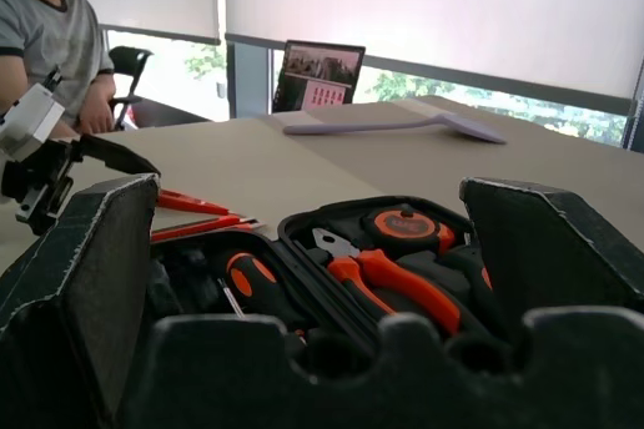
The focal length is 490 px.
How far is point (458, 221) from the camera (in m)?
0.40
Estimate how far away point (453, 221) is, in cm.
40.5
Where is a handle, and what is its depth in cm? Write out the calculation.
Position in the image: (255, 287)
Endpoints: (246, 304), (277, 282)
Apparent size = √((277 − 246)² + (304 − 282)²) = 38 px
Actual size ≈ 2.4 cm
Depth = focal length × actual size / apparent size = 490 × 2.4 / 38 = 30.9 cm
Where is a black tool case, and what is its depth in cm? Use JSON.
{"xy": [66, 380], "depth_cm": 6.2}
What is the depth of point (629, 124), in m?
0.83
